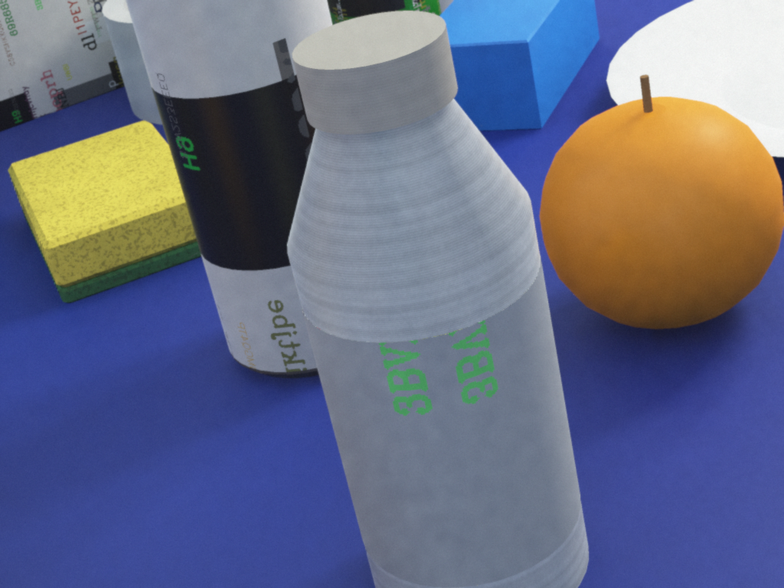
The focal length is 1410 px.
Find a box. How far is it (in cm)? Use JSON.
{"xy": [517, 57], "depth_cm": 53.3}
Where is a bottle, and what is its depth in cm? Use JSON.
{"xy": [430, 320], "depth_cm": 27.1}
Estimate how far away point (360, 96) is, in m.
0.260
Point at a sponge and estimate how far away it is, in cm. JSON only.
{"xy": [106, 210], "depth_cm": 49.7}
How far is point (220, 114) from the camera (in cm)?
37.6
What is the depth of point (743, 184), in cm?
37.0
